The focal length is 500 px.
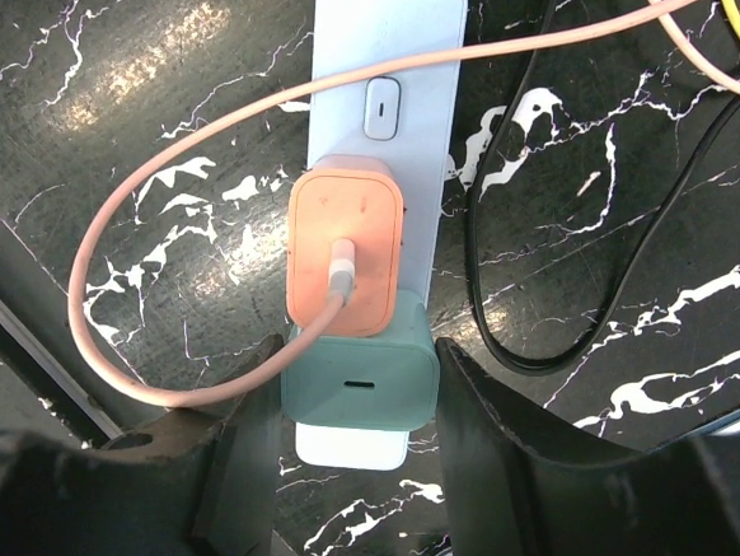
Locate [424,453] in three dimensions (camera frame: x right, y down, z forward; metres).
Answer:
(0.025, 0.080, 0.227)

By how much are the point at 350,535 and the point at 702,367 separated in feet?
0.589

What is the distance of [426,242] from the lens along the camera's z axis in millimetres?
165

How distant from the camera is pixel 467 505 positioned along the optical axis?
0.094 m

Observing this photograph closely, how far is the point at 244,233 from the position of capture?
0.193 metres

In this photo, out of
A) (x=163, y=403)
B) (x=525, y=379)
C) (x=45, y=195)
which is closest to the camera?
(x=163, y=403)

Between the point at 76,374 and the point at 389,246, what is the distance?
0.180 meters

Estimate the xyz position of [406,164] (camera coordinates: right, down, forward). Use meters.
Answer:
(0.011, -0.035, 0.157)

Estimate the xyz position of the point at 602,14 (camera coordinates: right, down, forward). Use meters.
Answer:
(0.078, -0.088, 0.166)

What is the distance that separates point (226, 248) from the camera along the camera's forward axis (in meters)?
0.195

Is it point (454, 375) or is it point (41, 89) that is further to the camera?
point (41, 89)

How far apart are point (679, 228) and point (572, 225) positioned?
41 millimetres

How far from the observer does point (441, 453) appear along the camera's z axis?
12.5 centimetres

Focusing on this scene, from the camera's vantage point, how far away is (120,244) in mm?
195

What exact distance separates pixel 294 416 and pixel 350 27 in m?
0.112

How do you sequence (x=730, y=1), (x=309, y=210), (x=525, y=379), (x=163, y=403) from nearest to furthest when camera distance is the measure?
1. (x=163, y=403)
2. (x=309, y=210)
3. (x=730, y=1)
4. (x=525, y=379)

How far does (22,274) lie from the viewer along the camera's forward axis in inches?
8.04

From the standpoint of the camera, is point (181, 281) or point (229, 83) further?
point (181, 281)

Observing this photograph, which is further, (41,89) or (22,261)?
(22,261)

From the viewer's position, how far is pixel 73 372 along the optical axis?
0.731 ft

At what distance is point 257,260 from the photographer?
0.645 ft

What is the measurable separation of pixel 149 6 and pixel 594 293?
0.638ft
